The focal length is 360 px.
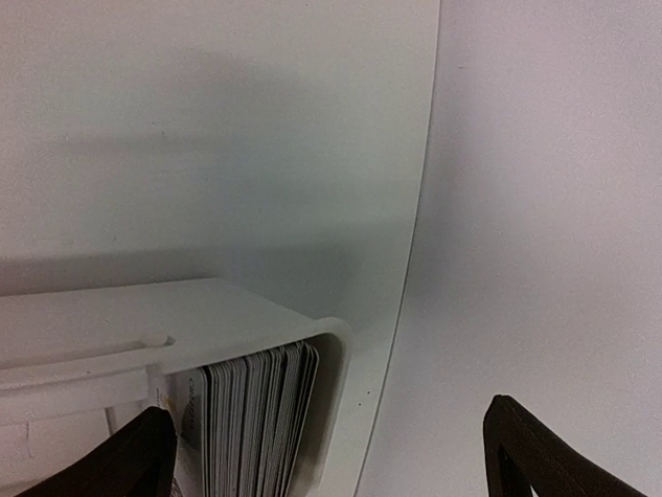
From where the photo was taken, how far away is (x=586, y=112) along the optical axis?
0.18m

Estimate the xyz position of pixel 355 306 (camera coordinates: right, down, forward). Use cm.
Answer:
(1.5, 3.6, 22.2)

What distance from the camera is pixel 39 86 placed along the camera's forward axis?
0.07 metres

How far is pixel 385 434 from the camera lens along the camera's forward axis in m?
0.33

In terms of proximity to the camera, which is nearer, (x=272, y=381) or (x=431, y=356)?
(x=272, y=381)

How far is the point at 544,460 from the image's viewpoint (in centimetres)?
6.3

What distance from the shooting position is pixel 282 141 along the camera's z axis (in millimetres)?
150

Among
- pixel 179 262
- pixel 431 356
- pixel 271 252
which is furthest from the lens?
pixel 431 356

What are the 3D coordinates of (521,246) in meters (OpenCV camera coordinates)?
(0.129, -0.001, 0.221)

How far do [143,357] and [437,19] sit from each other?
0.26m

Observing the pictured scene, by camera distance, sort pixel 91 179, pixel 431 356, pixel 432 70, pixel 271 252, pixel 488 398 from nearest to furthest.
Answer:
pixel 91 179, pixel 271 252, pixel 432 70, pixel 488 398, pixel 431 356

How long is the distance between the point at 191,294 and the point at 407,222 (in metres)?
0.16

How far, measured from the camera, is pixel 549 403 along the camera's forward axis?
0.699 feet

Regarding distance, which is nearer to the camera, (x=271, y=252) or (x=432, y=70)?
(x=271, y=252)

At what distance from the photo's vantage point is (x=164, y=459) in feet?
0.28

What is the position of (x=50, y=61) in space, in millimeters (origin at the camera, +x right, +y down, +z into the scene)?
(-85, -57, 75)

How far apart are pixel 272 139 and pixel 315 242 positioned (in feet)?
0.19

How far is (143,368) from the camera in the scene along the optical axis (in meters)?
0.07

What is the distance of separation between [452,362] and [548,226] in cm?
13.1

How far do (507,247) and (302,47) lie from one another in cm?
18.2

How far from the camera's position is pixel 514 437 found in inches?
3.06

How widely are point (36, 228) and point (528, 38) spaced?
285 millimetres

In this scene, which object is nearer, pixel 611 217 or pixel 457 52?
pixel 611 217
